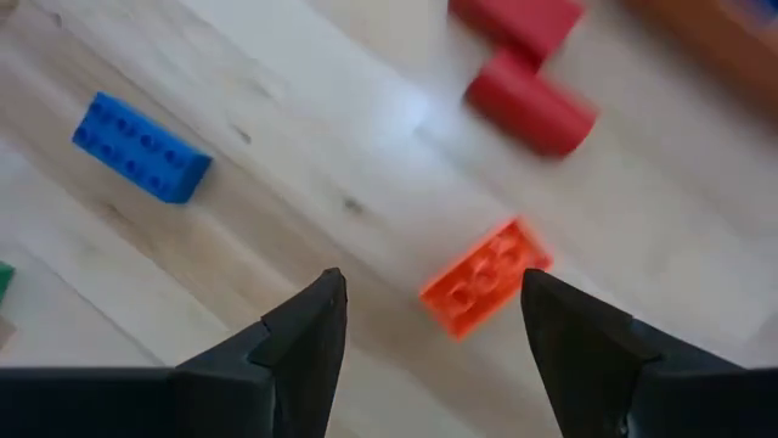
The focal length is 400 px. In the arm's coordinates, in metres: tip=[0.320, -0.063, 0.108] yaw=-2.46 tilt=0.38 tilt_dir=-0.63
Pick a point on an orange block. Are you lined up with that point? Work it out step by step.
Orange block: pixel (477, 286)
Going straight down, the gripper lands at: (434, 257)
Gap right in the image ≈ 0.021 m
Gap up in the image ≈ -0.013 m
Image right, in the arm's axes = (cos(yaw), sin(yaw)) = (cos(-2.46), sin(-2.46)) = (-0.777, -0.630)
Image up, in the arm's axes = (-sin(yaw), cos(yaw)) = (0.630, -0.777)
Move = gap right × image right + gap up × image up = 0.021 × (-0.777, -0.630) + (-0.013) × (0.630, -0.777) = (-0.025, -0.003) m
Goal = tip + move = (0.320, -0.063) + (-0.025, -0.003) = (0.295, -0.066) m
Distance to move = √((-0.025)² + (-0.003)²) = 0.025 m
Lined up (within 0.02 m)? 0.025 ≥ 0.02, so no
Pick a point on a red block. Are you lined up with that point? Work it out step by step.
Red block: pixel (533, 110)
Going straight down, the gripper lands at: (434, 257)
Gap right in the image ≈ 0.048 m
Gap up in the image ≈ 0.073 m
Image right, in the arm's axes = (cos(yaw), sin(yaw)) = (cos(-2.46), sin(-2.46)) = (-0.777, -0.630)
Image up, in the arm's axes = (-sin(yaw), cos(yaw)) = (0.630, -0.777)
Move = gap right × image right + gap up × image up = 0.048 × (-0.777, -0.630) + 0.073 × (0.630, -0.777) = (0.009, -0.087) m
Goal = tip + move = (0.320, -0.063) + (0.009, -0.087) = (0.329, -0.150) m
Distance to move = √(0.009² + (-0.087)²) = 0.087 m
Lined up (within 0.02 m)? 0.087 ≥ 0.02, so no
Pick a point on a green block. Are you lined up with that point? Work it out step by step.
Green block: pixel (6, 269)
Going straight down, the gripper lands at: (434, 257)
Gap right in the image ≈ -0.256 m
Gap up in the image ≈ -0.008 m
Image right, in the arm's axes = (cos(yaw), sin(yaw)) = (cos(-2.46), sin(-2.46)) = (-0.777, -0.630)
Image up, in the arm's axes = (-sin(yaw), cos(yaw)) = (0.630, -0.777)
Move = gap right × image right + gap up × image up = -0.256 × (-0.777, -0.630) + (-0.008) × (0.630, -0.777) = (0.194, 0.167) m
Goal = tip + move = (0.320, -0.063) + (0.194, 0.167) = (0.514, 0.104) m
Distance to move = √(0.194² + 0.167²) = 0.256 m
Lined up (within 0.02 m)? 0.256 ≥ 0.02, so no
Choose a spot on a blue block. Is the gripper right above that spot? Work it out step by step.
Blue block: pixel (119, 135)
Going straight down, the gripper lands at: (434, 257)
Gap right in the image ≈ -0.169 m
Gap up in the image ≈ 0.066 m
Image right, in the arm's axes = (cos(yaw), sin(yaw)) = (cos(-2.46), sin(-2.46)) = (-0.777, -0.630)
Image up, in the arm's axes = (-sin(yaw), cos(yaw)) = (0.630, -0.777)
Move = gap right × image right + gap up × image up = -0.169 × (-0.777, -0.630) + 0.066 × (0.630, -0.777) = (0.173, 0.055) m
Goal = tip + move = (0.320, -0.063) + (0.173, 0.055) = (0.493, -0.008) m
Distance to move = √(0.173² + 0.055²) = 0.182 m
Lined up (within 0.02 m)? 0.182 ≥ 0.02, so no
